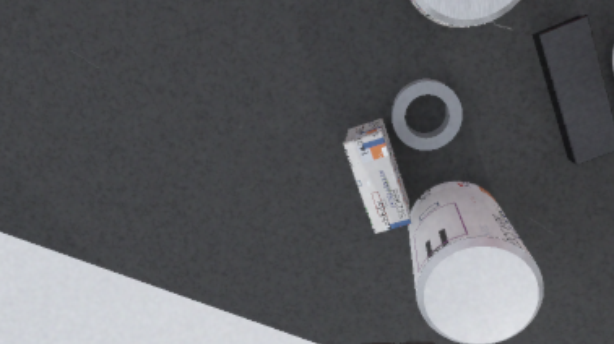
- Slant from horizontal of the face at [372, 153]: 0 deg
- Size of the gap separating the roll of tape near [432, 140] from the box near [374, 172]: 0.7 centimetres
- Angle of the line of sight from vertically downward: 20 deg
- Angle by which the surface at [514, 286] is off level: 0 deg
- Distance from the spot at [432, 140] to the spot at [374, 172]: 5.4 centimetres
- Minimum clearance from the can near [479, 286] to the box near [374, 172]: 0.5 centimetres
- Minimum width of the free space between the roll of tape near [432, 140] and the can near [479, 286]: 3.2 centimetres
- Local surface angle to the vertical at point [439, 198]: 0 deg
